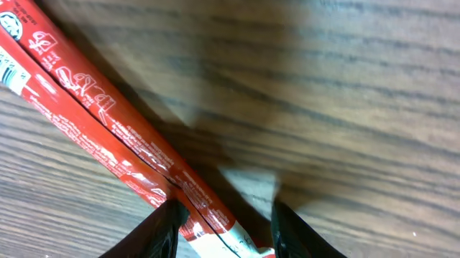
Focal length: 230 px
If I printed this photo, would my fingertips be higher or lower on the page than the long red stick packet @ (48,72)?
The fingertips are lower in the photo.
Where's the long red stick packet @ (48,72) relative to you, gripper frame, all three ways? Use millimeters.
Go 59 mm left, 56 mm up and 5 mm forward.
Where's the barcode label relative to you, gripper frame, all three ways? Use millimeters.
Go 71 mm left, 55 mm up and 6 mm forward.
